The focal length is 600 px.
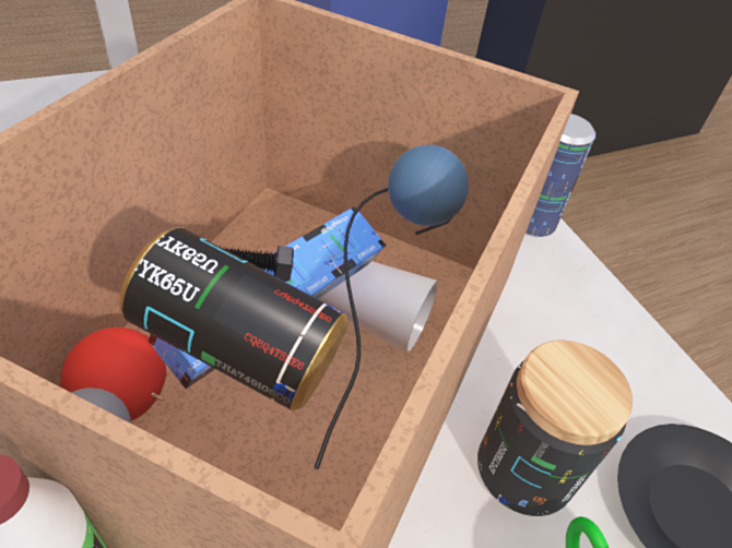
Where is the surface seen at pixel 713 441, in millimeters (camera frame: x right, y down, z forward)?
(296, 143, 500)

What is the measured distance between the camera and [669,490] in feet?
1.570

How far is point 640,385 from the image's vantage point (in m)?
0.553

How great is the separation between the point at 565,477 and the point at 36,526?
314mm

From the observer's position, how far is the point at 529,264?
2.140 ft

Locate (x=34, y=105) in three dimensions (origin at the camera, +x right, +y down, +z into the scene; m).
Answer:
(-0.412, -0.210, 0.772)

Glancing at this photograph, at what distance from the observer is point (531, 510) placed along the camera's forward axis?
0.446 meters

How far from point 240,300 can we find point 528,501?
0.858 feet

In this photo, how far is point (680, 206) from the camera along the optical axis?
1807 millimetres

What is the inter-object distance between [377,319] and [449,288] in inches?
4.86

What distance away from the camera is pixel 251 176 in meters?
0.656

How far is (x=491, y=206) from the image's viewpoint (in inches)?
22.59

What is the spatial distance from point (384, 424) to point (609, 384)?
0.188 m

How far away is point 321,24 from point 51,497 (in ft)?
1.363

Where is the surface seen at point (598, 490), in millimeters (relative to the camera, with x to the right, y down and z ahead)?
(188, 175, 478)

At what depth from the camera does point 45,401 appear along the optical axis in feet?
0.832

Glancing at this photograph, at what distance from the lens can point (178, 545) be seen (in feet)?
1.020
